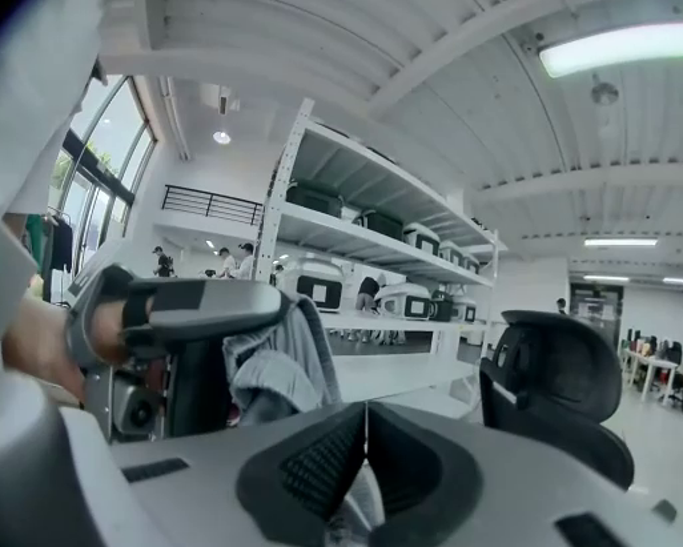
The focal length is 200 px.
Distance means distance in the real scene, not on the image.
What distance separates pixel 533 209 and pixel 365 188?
9.358 feet

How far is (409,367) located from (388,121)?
7.230 feet

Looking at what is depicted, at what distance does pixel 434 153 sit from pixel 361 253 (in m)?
1.662

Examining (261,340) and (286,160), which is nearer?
(261,340)

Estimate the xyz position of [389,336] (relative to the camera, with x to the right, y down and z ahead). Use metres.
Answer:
(0.953, 1.256, 3.826)

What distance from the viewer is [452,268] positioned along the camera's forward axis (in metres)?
1.272

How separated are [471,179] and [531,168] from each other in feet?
2.513

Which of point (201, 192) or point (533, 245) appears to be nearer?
point (533, 245)

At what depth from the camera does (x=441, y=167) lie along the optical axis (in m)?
2.093

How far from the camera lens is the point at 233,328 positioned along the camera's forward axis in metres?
0.102

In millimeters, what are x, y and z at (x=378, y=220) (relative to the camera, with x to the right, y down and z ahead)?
(206, -304, 1118)

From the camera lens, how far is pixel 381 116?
1.557m

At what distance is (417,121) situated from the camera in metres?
1.656

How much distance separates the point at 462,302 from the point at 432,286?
536 millimetres

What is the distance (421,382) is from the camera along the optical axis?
1.141m

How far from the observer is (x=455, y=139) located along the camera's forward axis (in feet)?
5.654

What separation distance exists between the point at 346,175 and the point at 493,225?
311.4 cm

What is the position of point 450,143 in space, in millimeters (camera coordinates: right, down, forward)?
(1107, -1431, 1795)

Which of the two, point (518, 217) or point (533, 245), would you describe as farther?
point (533, 245)

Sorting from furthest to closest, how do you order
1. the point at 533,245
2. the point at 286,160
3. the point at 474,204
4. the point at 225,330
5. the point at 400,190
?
the point at 533,245 > the point at 474,204 > the point at 400,190 > the point at 286,160 > the point at 225,330

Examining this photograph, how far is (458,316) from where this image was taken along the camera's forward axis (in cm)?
158.8

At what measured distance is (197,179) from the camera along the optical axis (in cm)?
519.7

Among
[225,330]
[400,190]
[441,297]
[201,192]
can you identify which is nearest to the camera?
[225,330]
